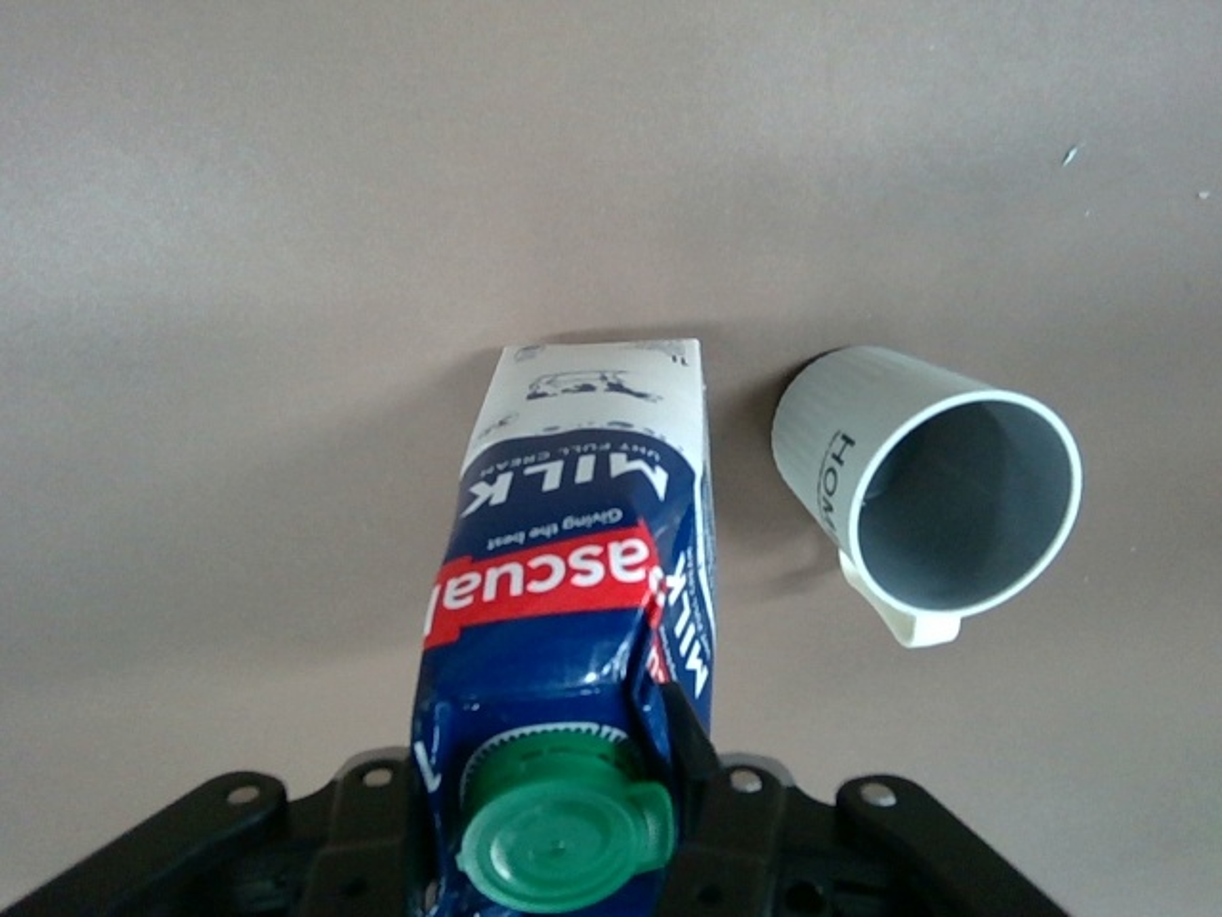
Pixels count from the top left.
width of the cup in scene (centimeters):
7.8
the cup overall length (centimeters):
11.6
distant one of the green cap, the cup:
cup
